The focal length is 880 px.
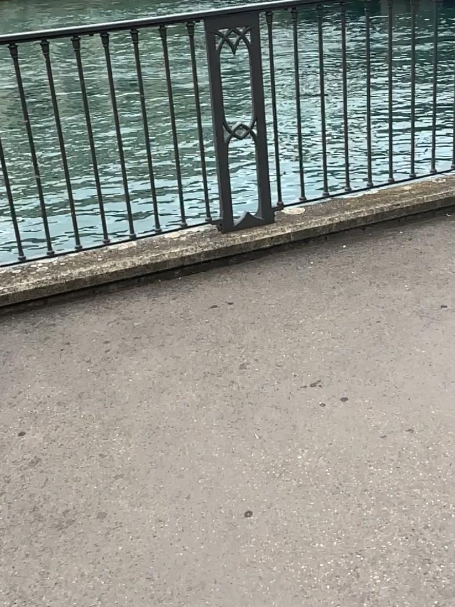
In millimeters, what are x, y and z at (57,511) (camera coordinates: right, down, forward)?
(-475, 581, 2520)

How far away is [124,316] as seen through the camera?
3677 mm

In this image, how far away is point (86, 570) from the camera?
229 centimetres

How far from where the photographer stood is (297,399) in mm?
2956

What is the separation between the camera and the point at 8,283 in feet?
12.7

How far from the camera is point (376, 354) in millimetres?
3197

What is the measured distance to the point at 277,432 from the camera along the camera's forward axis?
110 inches

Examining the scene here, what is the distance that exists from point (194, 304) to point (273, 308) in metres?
0.34

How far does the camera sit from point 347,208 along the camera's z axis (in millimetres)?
4505

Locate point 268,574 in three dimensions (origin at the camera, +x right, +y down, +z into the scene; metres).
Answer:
(0.10, 0.66, 2.20)

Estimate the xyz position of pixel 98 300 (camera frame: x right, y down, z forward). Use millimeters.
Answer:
(-557, -15, 3853)

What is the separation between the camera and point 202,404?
118 inches

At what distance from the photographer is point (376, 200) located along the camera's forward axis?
4545mm

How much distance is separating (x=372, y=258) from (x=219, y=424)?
1.48 meters
